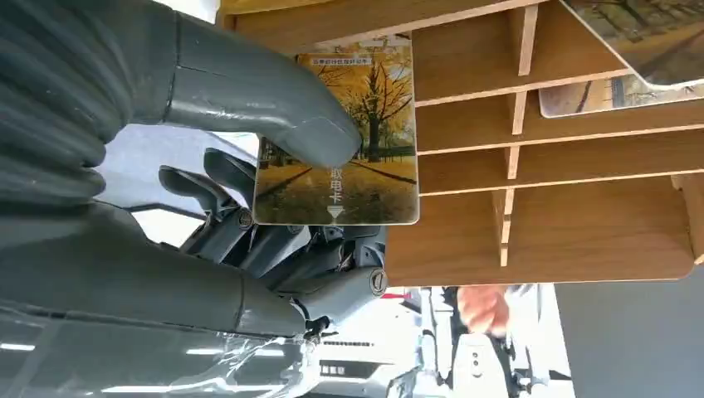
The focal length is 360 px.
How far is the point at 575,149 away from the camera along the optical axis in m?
0.175

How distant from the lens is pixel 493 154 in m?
0.188

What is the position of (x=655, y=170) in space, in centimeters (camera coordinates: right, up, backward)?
(13.6, 1.4, -16.0)

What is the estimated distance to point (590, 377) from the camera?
322 mm

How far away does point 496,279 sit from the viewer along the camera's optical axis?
237 millimetres

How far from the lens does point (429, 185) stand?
192 millimetres

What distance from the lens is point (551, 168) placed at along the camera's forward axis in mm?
176

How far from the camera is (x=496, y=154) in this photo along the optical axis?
187 millimetres

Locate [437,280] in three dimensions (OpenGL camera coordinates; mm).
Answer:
(60, -55, -250)

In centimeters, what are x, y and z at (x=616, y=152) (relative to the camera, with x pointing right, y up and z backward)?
(12.5, 2.3, -16.8)

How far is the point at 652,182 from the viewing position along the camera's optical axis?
0.224m

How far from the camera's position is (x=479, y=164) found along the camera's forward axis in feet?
0.619
